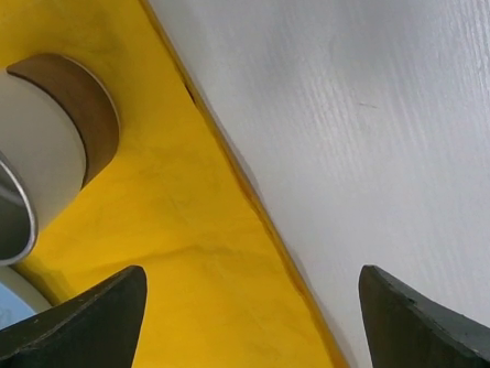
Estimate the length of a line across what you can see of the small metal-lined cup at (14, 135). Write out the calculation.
Real span ≈ 8.9 cm
Edges: (14, 64), (14, 262)
Span in pixels = 262 - 64 = 198 px
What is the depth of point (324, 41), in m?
0.184
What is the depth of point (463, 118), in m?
0.189
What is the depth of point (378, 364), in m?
0.128
